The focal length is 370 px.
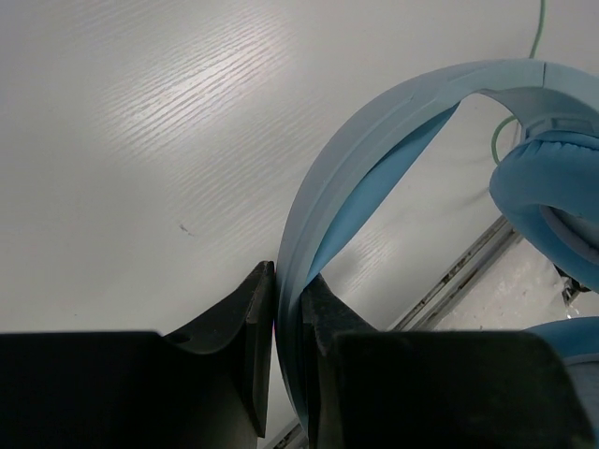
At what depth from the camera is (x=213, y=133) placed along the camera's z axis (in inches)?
11.70

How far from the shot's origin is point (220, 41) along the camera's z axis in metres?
0.30

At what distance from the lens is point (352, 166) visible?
4.32 inches

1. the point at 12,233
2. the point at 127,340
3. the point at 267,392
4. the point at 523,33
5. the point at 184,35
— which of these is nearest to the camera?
the point at 127,340

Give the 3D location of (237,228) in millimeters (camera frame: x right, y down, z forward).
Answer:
(-54, -1, 303)

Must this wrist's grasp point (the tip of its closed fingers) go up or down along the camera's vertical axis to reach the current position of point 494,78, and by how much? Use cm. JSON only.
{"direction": "up", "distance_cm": 6.4}

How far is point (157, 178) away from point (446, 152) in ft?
0.91

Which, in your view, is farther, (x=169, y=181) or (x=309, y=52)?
(x=309, y=52)

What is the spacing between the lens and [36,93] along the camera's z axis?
0.26 m

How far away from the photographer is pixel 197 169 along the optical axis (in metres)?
0.29

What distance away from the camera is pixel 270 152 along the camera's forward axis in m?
0.31

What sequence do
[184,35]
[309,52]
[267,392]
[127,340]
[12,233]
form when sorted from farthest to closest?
[309,52] > [184,35] > [12,233] > [267,392] > [127,340]

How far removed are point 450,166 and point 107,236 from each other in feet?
1.06

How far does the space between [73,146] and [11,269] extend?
0.10 meters

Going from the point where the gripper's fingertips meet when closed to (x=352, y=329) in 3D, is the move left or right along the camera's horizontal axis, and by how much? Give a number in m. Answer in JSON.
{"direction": "right", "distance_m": 0.017}

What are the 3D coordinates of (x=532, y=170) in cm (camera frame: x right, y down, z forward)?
(9.3, -2.4, 14.7)

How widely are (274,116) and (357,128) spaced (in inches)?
8.22

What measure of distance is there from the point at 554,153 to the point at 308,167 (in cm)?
20.7

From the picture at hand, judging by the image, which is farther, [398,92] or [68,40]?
[68,40]

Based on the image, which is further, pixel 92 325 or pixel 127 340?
pixel 92 325

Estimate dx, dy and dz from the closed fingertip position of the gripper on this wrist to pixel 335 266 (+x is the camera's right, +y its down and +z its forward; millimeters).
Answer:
(36, 17, 182)

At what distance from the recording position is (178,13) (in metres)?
0.29

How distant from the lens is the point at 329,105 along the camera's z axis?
33.1 cm

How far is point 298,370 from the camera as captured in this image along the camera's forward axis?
11.7 centimetres

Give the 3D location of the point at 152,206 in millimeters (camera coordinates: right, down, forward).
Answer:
(-116, -18, 282)

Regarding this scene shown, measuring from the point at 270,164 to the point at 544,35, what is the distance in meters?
0.36

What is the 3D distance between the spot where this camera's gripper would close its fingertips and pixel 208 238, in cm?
16.2
